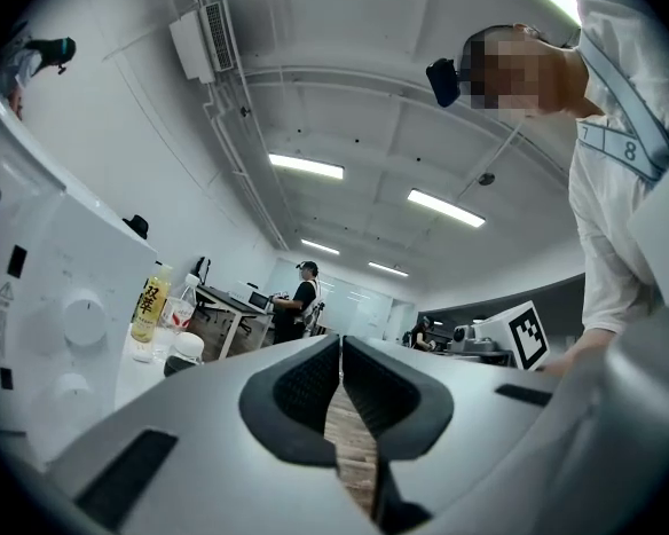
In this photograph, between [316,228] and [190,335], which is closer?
[190,335]

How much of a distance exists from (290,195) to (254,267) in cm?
238.6

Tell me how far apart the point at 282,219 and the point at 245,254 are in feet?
5.278

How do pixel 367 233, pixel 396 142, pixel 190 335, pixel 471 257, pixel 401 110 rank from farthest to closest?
pixel 367 233 → pixel 471 257 → pixel 396 142 → pixel 401 110 → pixel 190 335

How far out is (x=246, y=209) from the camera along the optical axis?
3.844 m

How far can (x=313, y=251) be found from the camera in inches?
224.51

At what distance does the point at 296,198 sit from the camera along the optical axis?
452.0 centimetres

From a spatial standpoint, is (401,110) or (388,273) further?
(388,273)

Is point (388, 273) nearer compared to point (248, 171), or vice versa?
point (248, 171)

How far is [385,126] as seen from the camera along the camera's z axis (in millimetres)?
1943

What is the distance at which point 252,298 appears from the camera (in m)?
2.102

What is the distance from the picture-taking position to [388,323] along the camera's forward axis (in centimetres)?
520.7

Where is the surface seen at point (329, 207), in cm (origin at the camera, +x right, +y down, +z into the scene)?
(-14.4, -158.7, 442.3)

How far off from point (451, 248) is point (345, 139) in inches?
146.73

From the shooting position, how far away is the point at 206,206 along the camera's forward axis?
106.25 inches

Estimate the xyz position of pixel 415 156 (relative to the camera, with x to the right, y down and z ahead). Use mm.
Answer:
(1261, -1731, 2227)

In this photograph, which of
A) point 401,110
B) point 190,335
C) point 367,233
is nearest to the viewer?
point 190,335

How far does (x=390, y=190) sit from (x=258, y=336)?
422.9cm

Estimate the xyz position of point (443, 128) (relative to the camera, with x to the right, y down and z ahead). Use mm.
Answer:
(1438, -1812, 1618)

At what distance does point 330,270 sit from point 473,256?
4.092 meters

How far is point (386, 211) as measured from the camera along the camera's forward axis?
12.274 feet

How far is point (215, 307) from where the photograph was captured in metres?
3.795

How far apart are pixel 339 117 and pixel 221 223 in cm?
303.7
